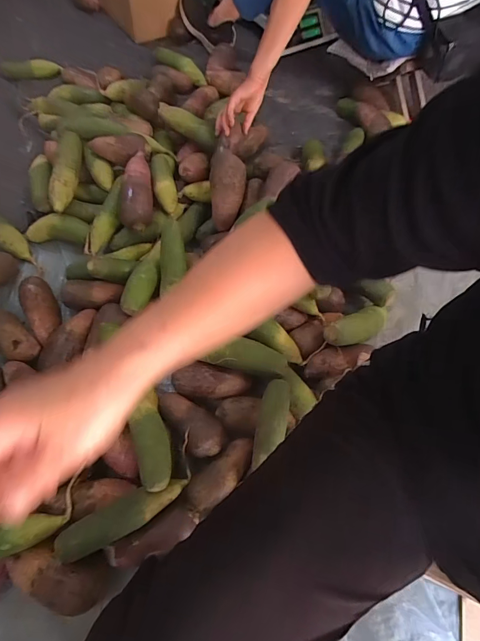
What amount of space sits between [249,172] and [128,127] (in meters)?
0.326

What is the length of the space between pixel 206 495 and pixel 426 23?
3.694 ft

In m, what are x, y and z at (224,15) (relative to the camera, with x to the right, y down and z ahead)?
(-0.053, -0.994, 1.244)

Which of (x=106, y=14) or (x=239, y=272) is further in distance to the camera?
(x=106, y=14)

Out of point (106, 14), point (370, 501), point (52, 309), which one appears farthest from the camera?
point (106, 14)

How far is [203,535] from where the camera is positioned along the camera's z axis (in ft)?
0.996

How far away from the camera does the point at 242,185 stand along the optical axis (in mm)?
852

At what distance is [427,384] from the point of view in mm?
338

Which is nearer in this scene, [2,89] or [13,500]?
[13,500]

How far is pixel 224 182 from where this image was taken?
81.9 cm

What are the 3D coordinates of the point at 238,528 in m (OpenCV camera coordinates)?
(-0.002, 0.183, 0.308)

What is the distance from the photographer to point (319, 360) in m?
0.717

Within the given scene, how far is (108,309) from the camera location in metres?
0.739

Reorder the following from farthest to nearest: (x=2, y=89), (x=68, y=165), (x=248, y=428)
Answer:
(x=2, y=89) → (x=68, y=165) → (x=248, y=428)

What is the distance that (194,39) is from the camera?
4.439 feet

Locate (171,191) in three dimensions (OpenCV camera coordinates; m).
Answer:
(-0.162, -0.301, 0.867)

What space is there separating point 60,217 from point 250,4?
0.981 metres

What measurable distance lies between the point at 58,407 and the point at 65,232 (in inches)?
30.51

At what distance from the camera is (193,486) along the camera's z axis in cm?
57.8

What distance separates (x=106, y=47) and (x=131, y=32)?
4.93 inches

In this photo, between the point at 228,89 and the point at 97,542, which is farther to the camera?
the point at 228,89

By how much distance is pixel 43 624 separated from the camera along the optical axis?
1.664ft

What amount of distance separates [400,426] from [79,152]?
0.928m
